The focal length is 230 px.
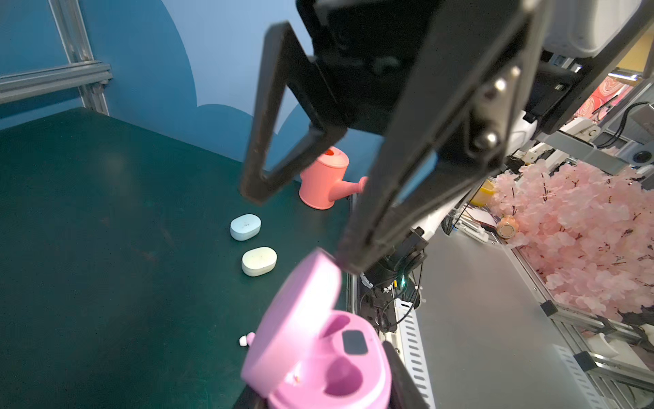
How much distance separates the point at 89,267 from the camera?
312 millimetres

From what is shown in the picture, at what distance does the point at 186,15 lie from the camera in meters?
0.458

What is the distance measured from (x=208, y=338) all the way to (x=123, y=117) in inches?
24.02

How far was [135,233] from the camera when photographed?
0.368 metres

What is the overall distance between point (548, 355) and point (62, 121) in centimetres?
113.5

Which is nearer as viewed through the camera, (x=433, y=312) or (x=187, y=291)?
(x=187, y=291)

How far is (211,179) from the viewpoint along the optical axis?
0.512 metres

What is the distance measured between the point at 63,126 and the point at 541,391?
1056 mm

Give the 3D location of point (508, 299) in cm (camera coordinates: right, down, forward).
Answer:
(46.3, 18.0, 56.9)

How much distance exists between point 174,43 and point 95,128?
245 mm

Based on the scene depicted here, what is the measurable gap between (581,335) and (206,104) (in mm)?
1072

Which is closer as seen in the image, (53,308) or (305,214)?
(53,308)

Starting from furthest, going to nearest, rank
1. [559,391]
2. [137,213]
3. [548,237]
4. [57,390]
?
[548,237] → [559,391] → [137,213] → [57,390]

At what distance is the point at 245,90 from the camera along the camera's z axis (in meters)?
0.532

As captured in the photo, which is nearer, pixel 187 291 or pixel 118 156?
pixel 187 291

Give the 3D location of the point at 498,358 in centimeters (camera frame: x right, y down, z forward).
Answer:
(33.5, 24.2, 43.5)

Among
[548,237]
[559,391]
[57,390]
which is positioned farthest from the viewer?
[548,237]

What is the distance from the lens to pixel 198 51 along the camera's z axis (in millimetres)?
494

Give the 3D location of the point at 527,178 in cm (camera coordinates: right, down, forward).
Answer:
(70.9, -14.3, 79.1)

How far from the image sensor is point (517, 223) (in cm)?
75.5

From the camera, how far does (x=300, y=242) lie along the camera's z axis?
1.546ft

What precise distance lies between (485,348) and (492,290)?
0.606ft

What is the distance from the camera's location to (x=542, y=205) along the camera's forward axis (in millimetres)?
712
